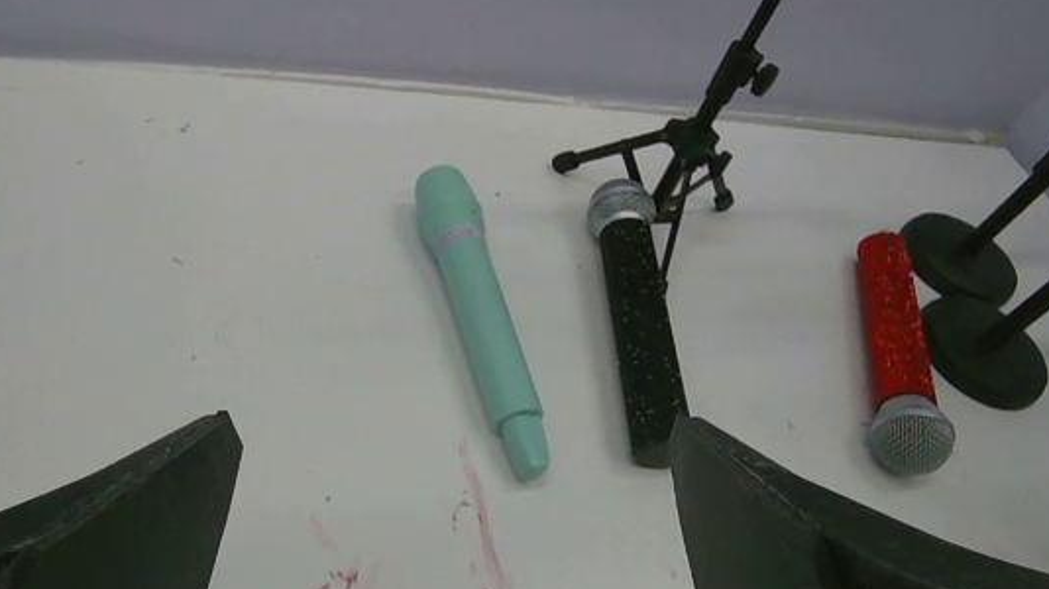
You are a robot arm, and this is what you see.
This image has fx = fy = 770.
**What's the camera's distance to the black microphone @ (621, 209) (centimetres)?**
56.7 cm.

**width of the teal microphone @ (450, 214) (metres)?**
0.034 m.

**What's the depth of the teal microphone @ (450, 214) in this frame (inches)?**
20.5 in.

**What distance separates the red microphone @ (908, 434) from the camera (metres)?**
0.505 m.

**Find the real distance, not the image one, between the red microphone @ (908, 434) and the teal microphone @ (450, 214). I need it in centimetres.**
33.7 cm.

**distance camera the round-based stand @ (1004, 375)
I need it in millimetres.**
605 mm.

